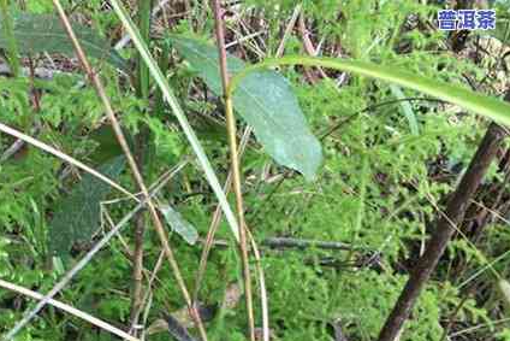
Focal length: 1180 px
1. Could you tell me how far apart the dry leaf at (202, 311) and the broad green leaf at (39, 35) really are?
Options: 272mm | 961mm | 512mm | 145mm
272mm
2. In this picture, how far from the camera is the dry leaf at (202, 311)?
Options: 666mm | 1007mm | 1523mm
1007mm
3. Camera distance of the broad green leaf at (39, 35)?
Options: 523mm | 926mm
926mm
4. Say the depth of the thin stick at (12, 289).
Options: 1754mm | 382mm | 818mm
818mm
